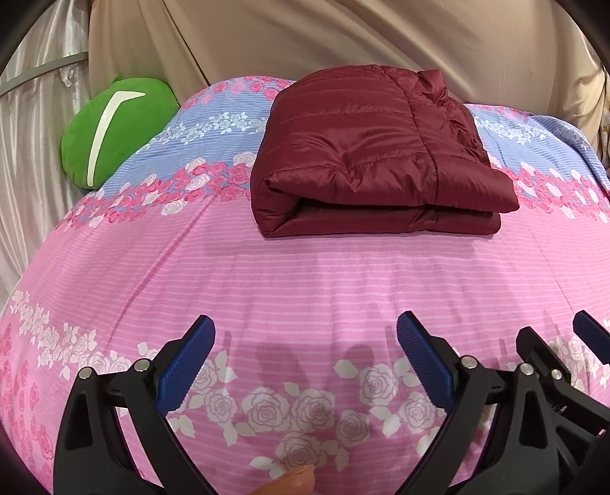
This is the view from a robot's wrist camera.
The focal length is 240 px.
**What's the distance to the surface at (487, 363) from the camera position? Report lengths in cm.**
9.1 cm

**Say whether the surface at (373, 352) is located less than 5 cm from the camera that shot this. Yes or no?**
no

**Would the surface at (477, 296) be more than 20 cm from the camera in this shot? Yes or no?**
no

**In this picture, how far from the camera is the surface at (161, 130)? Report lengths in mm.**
454 mm

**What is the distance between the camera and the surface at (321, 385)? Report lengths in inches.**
4.0 in

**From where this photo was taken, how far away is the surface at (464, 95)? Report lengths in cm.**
36.1 cm

